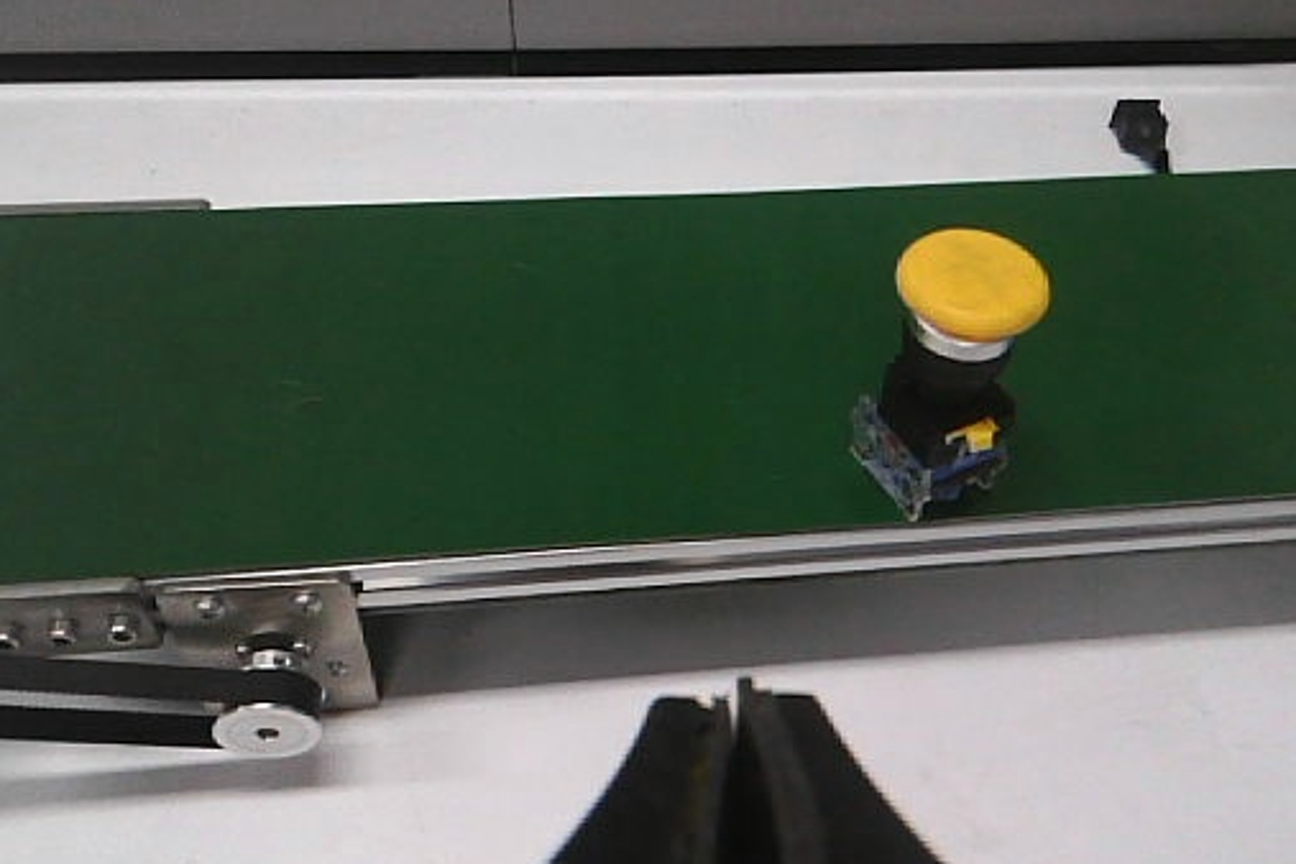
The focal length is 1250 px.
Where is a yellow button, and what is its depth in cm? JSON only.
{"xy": [967, 279], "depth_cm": 31.7}
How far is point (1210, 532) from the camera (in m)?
0.374
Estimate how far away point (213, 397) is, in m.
0.369
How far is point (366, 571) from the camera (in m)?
0.337
